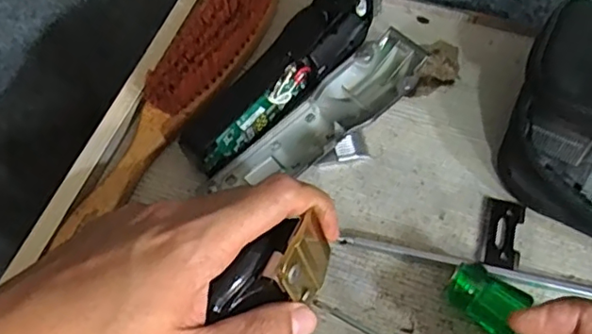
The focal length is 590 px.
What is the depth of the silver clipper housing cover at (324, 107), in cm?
35.6
